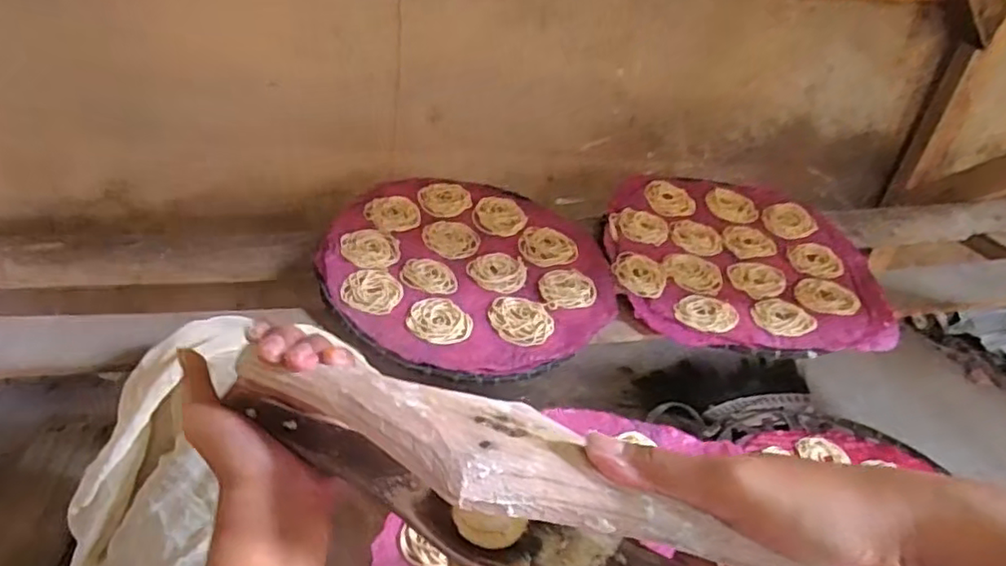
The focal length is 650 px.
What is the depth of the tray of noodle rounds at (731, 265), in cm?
86.9
